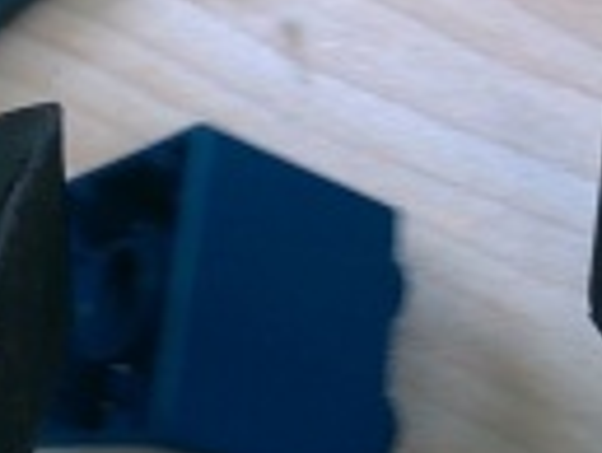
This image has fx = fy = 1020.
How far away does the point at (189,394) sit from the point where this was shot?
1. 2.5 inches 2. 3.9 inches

2. 3.9 inches

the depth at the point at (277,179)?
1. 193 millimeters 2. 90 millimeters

2. 90 millimeters

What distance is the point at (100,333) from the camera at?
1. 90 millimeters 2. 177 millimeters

1. 90 millimeters

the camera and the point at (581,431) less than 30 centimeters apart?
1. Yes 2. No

1. Yes

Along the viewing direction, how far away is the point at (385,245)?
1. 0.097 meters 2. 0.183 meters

1. 0.097 meters

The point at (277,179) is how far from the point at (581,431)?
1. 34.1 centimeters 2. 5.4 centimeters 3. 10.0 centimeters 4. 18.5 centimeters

2. 5.4 centimeters

